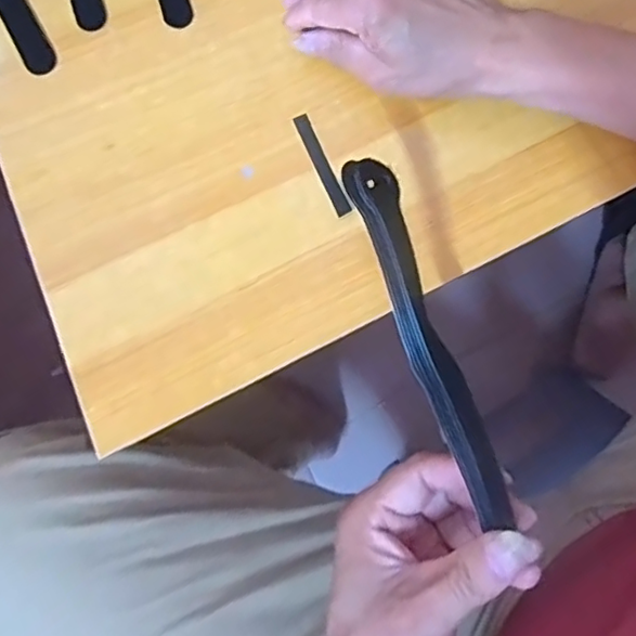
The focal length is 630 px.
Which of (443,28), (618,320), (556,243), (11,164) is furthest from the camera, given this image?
(556,243)

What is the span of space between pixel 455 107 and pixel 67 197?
243 mm

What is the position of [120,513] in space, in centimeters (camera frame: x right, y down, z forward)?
(-10.7, 10.2, 40.9)

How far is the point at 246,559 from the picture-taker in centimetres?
41.2

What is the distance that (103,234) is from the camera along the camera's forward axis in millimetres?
390

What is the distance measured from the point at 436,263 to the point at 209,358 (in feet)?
0.46

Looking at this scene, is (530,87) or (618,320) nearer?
(530,87)

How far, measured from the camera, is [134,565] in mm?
399

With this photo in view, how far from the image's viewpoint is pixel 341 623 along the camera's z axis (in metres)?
0.32

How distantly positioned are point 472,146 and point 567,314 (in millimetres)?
548

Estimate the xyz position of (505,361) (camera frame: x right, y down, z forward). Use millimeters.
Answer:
(265, 54, 884)

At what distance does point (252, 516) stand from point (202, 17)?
31.8 centimetres

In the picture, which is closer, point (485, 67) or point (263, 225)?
point (485, 67)

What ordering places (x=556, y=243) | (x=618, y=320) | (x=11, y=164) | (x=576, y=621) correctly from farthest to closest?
(x=556, y=243)
(x=618, y=320)
(x=11, y=164)
(x=576, y=621)

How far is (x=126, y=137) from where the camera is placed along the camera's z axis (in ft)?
1.30

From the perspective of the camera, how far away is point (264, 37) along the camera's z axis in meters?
0.39

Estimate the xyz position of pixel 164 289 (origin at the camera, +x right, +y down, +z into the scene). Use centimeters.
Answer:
(-8.7, -2.1, 38.5)

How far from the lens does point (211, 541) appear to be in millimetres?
413

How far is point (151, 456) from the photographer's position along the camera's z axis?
0.44 meters

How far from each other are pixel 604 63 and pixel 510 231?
0.11 m

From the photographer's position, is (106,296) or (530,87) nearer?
(530,87)

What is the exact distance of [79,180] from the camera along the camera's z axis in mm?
394

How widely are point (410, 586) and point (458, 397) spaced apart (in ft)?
0.28
